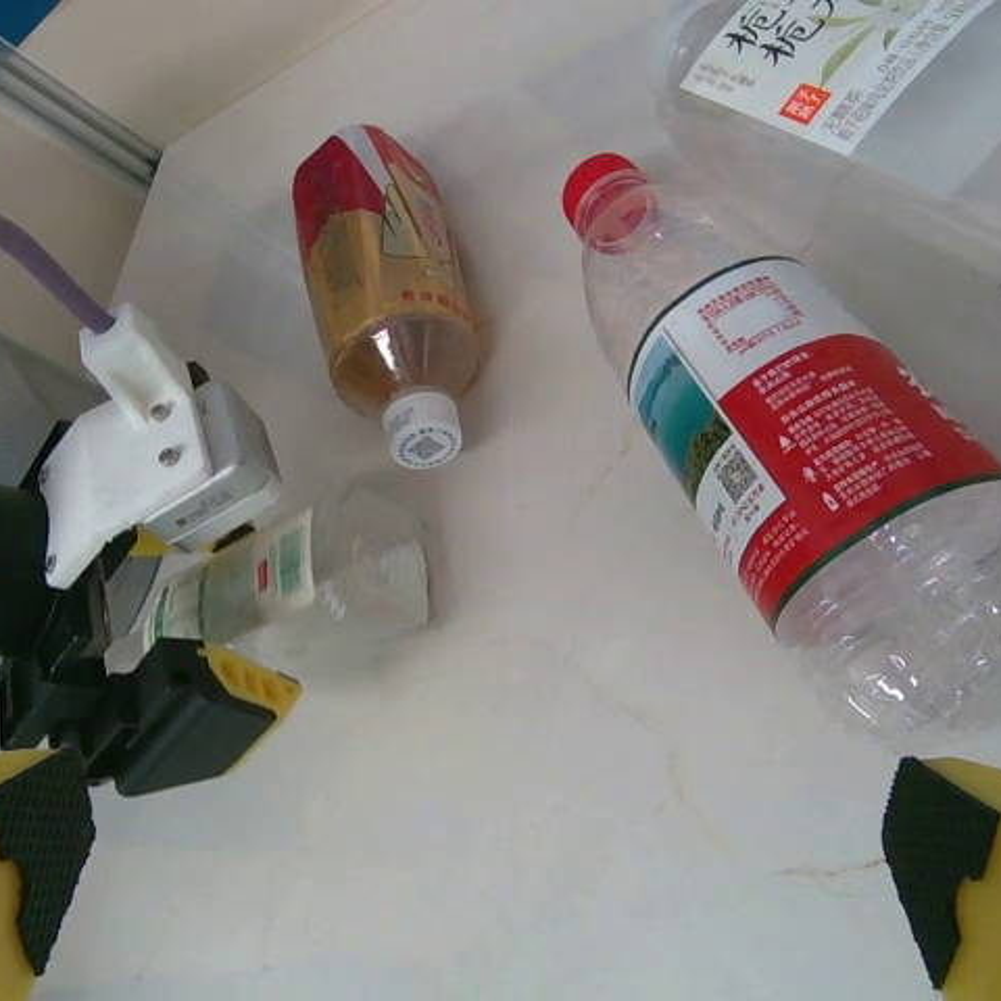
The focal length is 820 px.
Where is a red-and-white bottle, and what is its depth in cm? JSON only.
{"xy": [793, 449], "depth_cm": 19.9}
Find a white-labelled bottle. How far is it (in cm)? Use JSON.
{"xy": [897, 84], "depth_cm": 22.2}
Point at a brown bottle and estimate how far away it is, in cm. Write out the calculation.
Location: (380, 261)
Edge pixels: (315, 318), (460, 279)
Size in pixels = √((460 - 315)² + (318 - 279)²) = 150 px
Real size ≈ 6.6 cm
Distance from the camera = focal length · real size / size in pixels = 820 · 6.6 / 150 = 36.1 cm
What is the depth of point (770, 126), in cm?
24.9
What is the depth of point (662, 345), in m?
0.236
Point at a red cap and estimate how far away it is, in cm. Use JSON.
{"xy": [601, 192], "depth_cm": 29.8}
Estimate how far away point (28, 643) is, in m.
0.258
